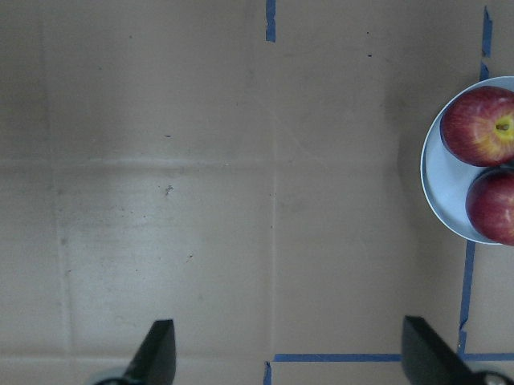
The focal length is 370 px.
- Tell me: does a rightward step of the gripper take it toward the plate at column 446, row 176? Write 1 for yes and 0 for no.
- 1
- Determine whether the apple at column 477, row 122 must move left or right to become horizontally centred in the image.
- left
